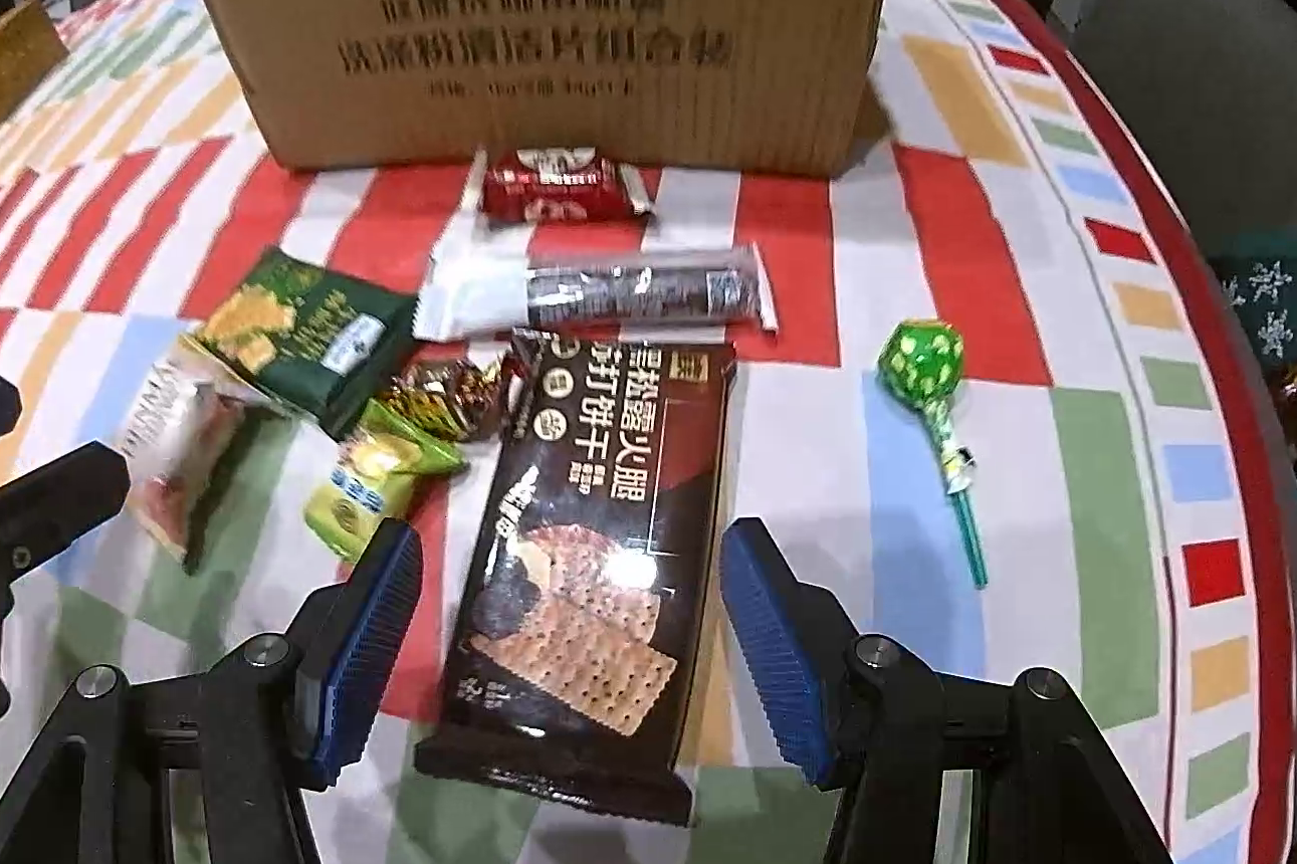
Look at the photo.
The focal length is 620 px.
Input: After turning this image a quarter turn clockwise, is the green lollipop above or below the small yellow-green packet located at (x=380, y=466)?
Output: Below
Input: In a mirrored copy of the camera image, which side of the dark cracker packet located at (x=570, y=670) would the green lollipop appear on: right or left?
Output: Left
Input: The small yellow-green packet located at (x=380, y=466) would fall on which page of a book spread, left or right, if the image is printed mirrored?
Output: Right
